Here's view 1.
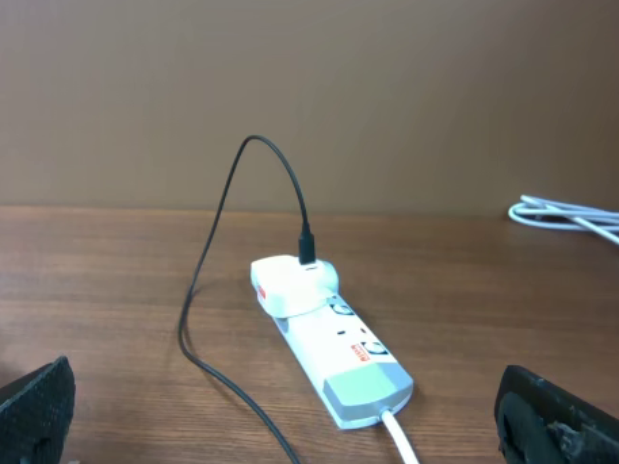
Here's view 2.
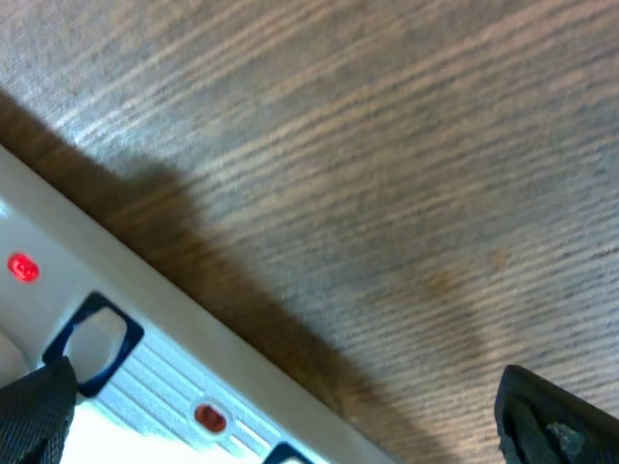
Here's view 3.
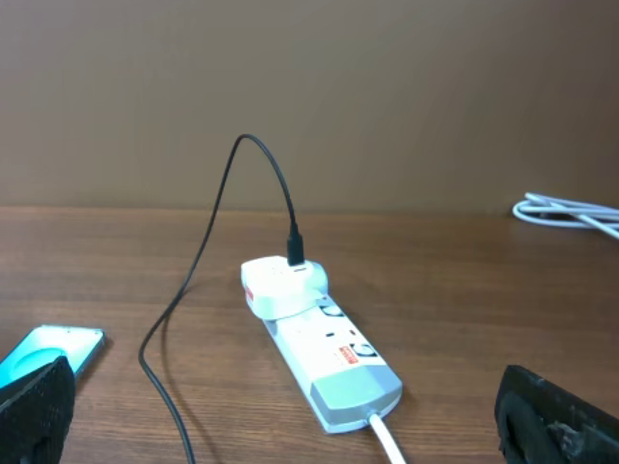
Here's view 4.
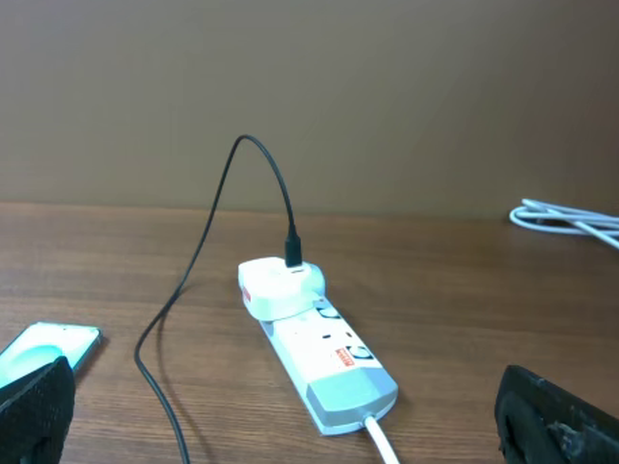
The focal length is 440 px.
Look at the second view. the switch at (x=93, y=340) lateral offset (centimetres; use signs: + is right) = -4.2
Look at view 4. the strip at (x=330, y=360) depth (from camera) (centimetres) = 33.2
